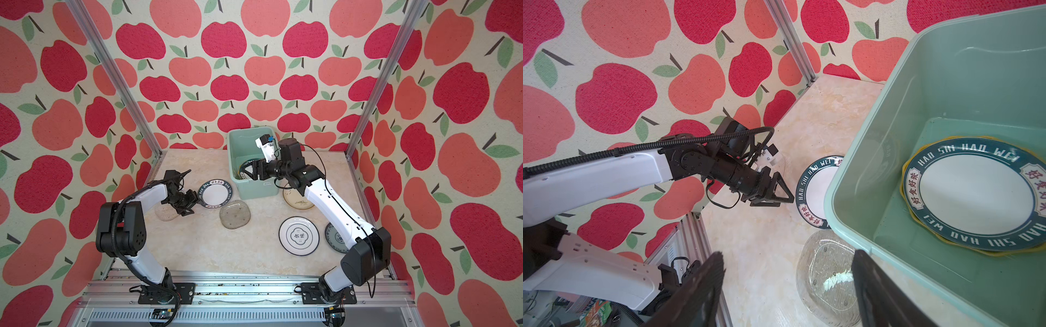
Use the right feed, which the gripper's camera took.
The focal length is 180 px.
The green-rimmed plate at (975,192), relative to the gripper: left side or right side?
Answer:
Right.
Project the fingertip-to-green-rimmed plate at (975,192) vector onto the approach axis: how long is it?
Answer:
Still 7.1 inches.
